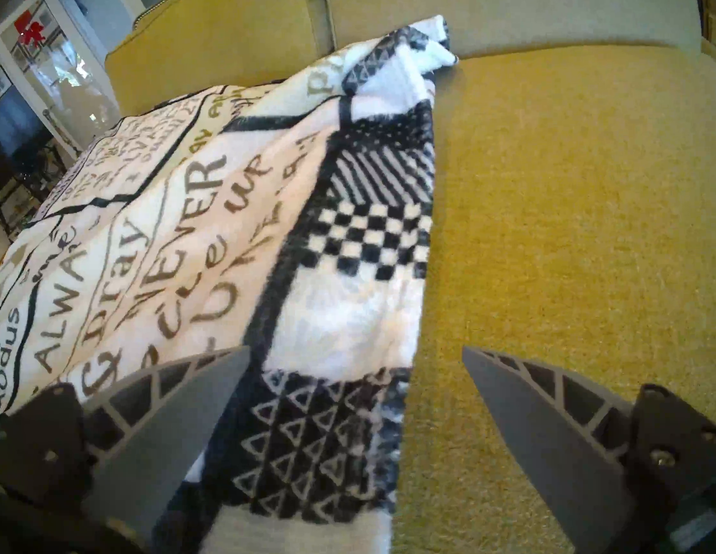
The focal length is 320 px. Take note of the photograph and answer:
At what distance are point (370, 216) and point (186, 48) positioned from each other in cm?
66.5

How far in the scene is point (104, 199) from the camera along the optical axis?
0.333 m

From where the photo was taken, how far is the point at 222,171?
268 millimetres

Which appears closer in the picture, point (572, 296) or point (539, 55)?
point (572, 296)

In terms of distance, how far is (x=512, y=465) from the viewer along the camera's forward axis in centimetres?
10.7

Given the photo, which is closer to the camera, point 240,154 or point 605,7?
point 240,154

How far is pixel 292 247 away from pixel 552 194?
0.149 metres

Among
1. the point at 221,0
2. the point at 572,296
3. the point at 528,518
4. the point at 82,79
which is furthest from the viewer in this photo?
the point at 82,79

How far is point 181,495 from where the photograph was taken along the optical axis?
0.317ft

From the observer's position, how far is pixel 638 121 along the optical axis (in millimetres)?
182

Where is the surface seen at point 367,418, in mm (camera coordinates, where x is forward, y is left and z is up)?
(107, -3, -49)

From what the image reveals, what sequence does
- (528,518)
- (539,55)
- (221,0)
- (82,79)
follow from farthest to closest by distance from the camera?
(82,79) → (221,0) → (539,55) → (528,518)

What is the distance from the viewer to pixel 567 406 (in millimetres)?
70

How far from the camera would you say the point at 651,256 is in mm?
129

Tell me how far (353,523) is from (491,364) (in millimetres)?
63

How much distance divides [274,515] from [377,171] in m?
0.177

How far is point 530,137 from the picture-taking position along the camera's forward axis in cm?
20.3

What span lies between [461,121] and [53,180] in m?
4.436

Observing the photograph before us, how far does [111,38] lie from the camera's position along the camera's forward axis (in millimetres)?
2135

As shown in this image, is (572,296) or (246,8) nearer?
(572,296)

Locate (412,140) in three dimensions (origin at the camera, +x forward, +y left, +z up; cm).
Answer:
(20.3, -3.7, 9.1)

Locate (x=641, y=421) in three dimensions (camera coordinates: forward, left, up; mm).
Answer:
(50, -54, -28)

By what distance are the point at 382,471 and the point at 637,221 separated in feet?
0.561
